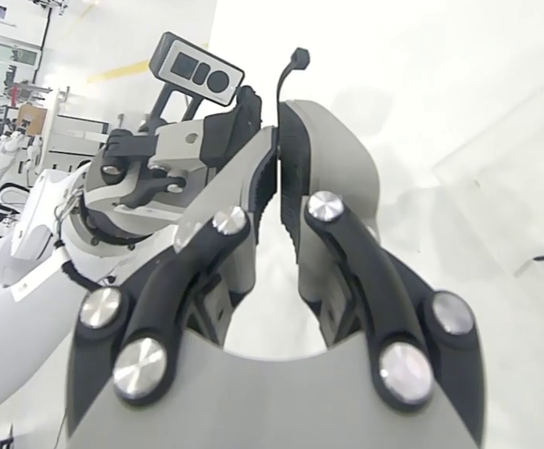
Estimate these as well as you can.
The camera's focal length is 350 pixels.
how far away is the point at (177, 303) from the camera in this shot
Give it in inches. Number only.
2.9
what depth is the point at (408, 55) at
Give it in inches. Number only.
9.3
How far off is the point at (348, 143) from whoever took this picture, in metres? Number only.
0.104
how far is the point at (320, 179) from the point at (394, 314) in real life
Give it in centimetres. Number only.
4.3
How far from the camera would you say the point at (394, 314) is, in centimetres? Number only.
7.2
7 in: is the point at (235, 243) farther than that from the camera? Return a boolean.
false
